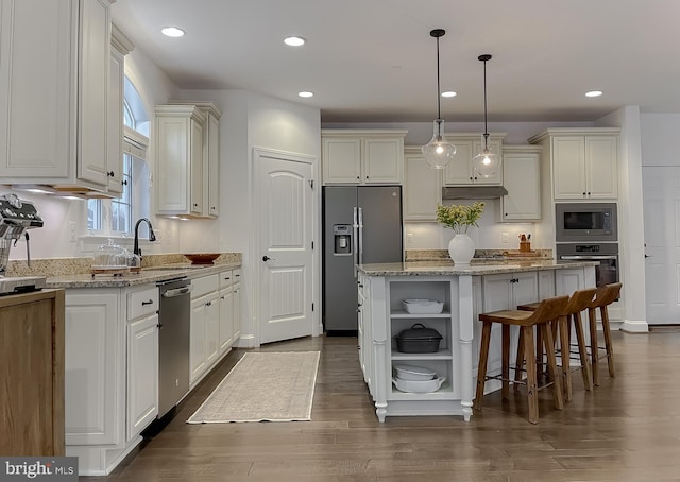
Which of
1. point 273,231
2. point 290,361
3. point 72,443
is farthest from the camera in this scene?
point 273,231

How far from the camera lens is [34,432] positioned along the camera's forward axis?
1.78 m

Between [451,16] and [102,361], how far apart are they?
324 centimetres

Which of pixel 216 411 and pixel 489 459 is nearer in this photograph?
pixel 489 459

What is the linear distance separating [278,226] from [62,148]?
3102 mm

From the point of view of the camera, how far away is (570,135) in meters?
5.87

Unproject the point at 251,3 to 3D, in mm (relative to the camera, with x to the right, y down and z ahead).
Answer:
(-629, -1683, 3250)

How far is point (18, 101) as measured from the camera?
2.14 m

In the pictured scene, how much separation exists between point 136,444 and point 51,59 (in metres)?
1.99

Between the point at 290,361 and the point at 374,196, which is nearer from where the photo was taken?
the point at 290,361

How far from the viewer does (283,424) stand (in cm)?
278

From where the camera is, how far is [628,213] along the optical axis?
18.8 feet

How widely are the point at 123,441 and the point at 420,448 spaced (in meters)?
1.48

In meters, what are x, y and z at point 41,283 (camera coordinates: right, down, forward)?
(-1.21, 0.17, 1.86)

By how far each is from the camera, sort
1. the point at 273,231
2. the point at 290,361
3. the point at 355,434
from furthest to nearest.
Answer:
the point at 273,231 > the point at 290,361 > the point at 355,434

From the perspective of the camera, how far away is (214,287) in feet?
12.6

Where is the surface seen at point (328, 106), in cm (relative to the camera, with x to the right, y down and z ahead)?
(-14, -165, 564)

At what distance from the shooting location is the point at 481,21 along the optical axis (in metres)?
3.53

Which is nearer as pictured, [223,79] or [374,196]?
[223,79]

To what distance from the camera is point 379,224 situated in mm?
5645

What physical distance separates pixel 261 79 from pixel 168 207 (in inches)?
64.2

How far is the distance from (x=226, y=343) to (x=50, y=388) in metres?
2.41

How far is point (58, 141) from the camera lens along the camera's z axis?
2.23 meters
